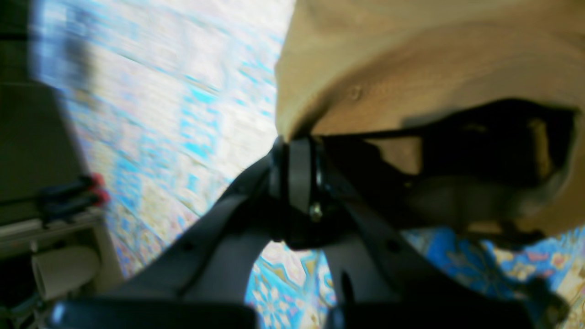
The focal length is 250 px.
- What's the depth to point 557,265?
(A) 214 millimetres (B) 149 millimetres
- (B)
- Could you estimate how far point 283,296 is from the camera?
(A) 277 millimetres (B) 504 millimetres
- (A)
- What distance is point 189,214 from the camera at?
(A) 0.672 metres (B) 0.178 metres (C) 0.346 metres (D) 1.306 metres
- (C)
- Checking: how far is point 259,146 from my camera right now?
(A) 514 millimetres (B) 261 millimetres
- (B)
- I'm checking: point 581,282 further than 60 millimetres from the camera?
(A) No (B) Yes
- (B)
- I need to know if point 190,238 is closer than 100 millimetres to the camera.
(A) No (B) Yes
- (B)
